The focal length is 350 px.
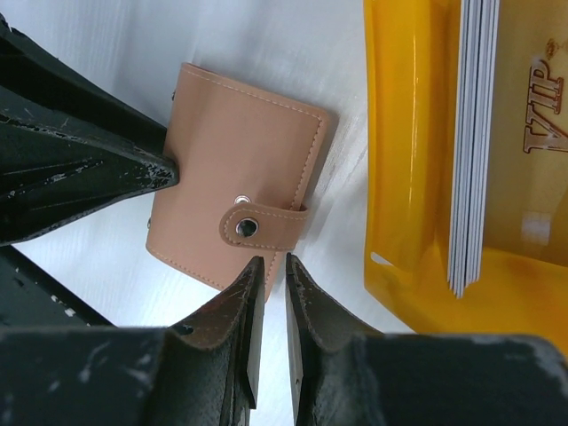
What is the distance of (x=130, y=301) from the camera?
0.796ft

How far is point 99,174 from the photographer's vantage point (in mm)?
157

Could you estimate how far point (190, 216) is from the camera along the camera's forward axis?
0.183 meters

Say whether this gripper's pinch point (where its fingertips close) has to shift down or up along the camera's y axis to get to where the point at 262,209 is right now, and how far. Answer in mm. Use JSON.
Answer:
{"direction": "up", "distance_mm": 23}

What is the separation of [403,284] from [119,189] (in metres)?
0.134

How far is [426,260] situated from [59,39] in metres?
0.241

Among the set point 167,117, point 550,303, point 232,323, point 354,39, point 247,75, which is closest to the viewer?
point 232,323

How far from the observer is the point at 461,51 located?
8.6 cm

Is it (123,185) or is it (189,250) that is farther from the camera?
(189,250)

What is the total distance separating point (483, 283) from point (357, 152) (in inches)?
2.96

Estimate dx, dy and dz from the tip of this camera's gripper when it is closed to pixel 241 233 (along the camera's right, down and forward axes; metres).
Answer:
(-0.015, -0.012, 0.004)

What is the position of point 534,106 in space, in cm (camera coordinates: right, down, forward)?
(7.9, -3.4, 10.8)

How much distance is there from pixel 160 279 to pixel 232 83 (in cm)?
13.5

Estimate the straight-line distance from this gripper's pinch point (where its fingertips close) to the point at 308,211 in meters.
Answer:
0.030

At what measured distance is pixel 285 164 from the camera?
15.8 centimetres

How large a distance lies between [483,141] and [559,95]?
0.121 ft

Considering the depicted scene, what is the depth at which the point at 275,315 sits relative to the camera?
197 millimetres

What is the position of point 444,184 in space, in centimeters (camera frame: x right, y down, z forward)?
(4.9, -1.0, 10.7)

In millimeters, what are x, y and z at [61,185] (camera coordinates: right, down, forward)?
(-99, -13, 153)

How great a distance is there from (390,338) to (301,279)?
0.081 m

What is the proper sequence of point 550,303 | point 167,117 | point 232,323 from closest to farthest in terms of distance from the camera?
point 232,323 → point 550,303 → point 167,117

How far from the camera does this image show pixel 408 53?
105mm

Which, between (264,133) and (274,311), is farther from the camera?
(274,311)

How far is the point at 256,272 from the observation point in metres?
0.121

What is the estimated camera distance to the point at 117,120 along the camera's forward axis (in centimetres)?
17.2

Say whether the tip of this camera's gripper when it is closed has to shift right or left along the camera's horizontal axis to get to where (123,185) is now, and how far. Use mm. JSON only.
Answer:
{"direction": "left", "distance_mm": 73}

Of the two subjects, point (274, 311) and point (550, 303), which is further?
point (274, 311)
